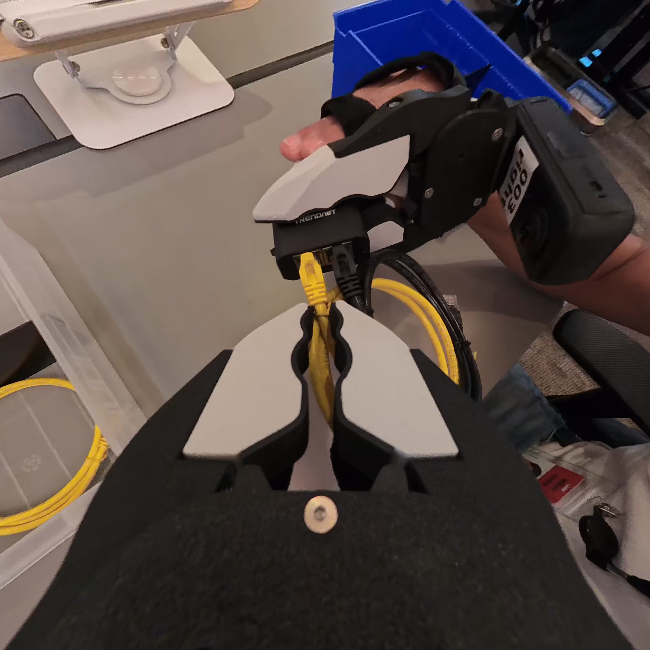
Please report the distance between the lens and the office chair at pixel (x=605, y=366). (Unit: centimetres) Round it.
38 centimetres
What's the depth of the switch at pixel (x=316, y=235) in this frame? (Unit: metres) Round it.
0.15 metres
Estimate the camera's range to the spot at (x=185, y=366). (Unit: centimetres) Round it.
30 centimetres
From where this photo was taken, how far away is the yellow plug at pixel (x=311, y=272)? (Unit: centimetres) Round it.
14 centimetres
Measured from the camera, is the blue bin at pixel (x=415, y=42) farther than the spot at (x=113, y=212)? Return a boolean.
True
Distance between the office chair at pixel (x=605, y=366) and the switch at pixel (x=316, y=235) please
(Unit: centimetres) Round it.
46 centimetres
